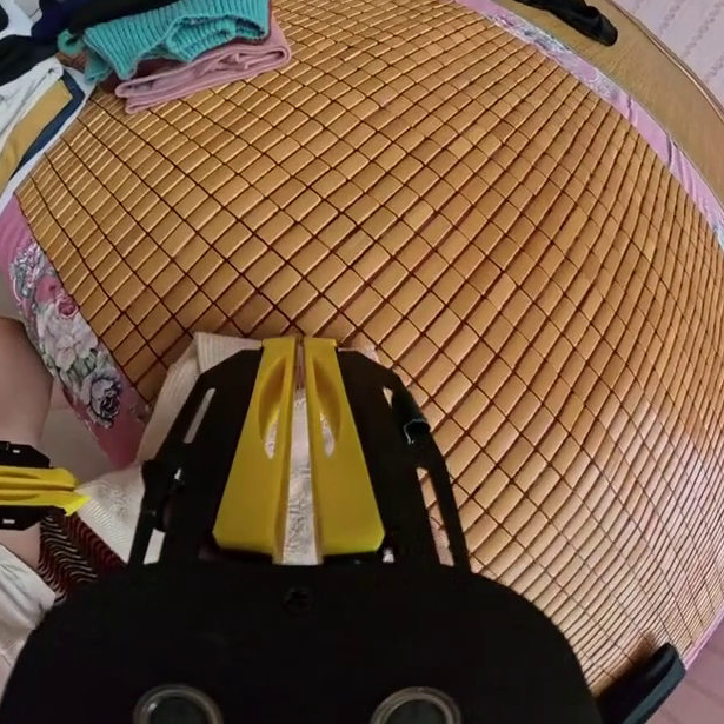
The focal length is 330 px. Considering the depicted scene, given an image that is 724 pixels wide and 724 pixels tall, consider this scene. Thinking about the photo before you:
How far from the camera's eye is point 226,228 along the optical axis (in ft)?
0.943

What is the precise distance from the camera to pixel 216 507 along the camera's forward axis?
0.062 m

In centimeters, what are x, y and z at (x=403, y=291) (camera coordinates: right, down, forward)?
(3.9, -6.4, 30.0)

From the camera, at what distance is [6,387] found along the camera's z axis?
23.9 centimetres

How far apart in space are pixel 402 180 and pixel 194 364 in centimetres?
27.4

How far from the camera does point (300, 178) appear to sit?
0.992 feet

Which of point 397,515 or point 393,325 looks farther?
point 393,325

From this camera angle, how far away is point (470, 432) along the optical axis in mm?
291

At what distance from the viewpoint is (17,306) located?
270 millimetres

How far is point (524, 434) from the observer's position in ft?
0.967

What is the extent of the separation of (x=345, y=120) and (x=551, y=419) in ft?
1.261

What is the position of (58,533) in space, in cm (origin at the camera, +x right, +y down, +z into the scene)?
(-44.1, 27.7, 32.1)

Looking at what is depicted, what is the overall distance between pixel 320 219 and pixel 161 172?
199mm

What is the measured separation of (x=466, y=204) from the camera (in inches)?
12.50

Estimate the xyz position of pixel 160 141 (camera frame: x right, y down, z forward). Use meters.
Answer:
(-0.233, -0.266, 0.290)

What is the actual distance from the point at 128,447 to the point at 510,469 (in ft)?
1.210

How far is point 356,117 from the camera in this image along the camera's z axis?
319mm

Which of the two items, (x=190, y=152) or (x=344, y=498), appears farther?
(x=190, y=152)

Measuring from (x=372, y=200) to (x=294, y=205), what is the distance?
78mm

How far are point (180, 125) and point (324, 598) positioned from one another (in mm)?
463
